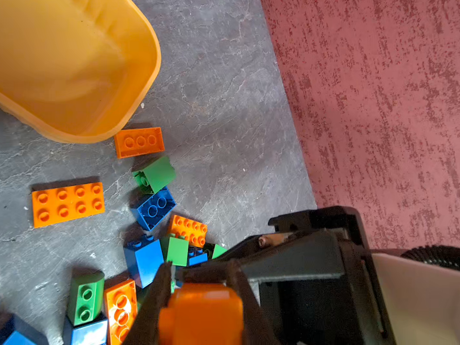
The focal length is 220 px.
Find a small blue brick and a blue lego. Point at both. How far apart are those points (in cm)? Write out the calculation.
Small blue brick: pixel (80, 332), depth ≈ 19.6 cm
Blue lego: pixel (143, 252), depth ≈ 24.7 cm
Offset across the image ≈ 6.2 cm
Depth offset = 24.7 − 19.6 = 5.1 cm
Total distance = √(offset across the image² + depth offset²) = √(6.2² + 5.1²) = 8.0 cm
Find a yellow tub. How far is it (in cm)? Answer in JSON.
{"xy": [32, 27], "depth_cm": 23.0}
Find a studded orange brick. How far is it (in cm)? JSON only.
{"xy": [58, 204], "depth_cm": 21.9}
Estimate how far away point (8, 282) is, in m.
0.193
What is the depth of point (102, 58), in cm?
27.6
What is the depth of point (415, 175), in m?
0.528
